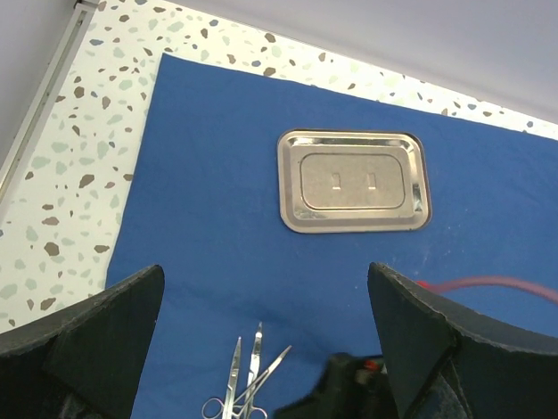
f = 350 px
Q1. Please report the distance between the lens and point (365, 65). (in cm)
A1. 61.2 cm

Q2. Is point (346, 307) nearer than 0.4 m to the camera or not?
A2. no

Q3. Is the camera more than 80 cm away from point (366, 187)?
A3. no

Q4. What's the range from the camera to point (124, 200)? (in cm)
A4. 49.5 cm

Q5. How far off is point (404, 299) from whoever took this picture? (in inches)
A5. 4.2 in

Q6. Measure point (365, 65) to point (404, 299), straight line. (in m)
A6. 0.592 m

